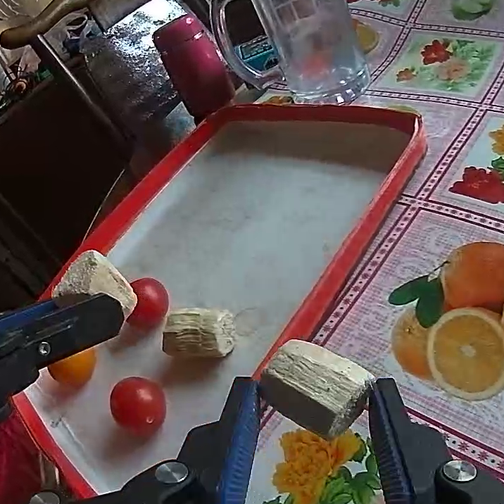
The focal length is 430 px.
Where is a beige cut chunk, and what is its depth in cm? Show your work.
Pixel: (309, 383)
Opposite edges: (270, 359), (360, 413)
Apparent size = sqrt((360 - 270)^2 + (413 - 359)^2) = 105 px
True size: about 2.9 cm
Distance = focal length * true size / apparent size = 430 * 2.9 / 105 = 11.9 cm
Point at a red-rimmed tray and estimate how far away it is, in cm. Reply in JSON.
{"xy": [258, 215], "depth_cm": 30.0}
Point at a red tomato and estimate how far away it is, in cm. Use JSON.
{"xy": [137, 402], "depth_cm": 20.0}
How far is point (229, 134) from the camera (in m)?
0.375
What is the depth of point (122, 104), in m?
0.685
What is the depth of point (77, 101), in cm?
62.7
